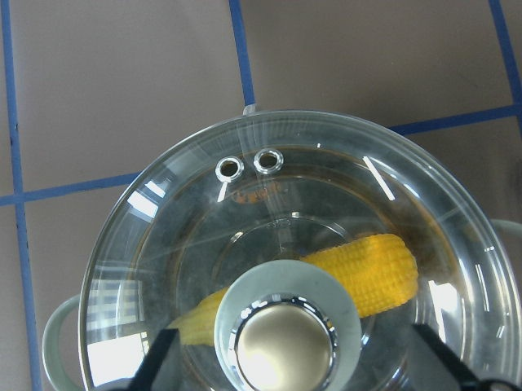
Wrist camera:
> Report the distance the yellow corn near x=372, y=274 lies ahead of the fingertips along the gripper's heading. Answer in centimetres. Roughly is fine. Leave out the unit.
8
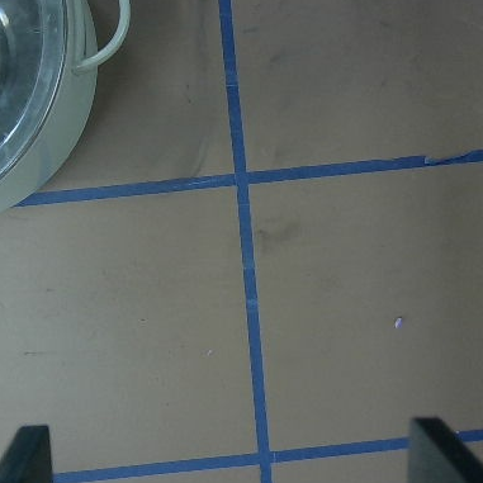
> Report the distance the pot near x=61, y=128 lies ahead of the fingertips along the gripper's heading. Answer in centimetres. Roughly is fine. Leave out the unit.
24
